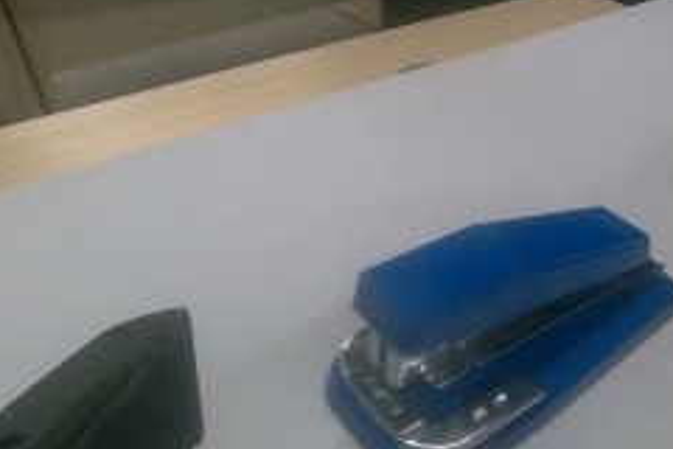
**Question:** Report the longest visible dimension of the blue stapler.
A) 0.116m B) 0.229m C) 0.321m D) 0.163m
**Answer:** A)

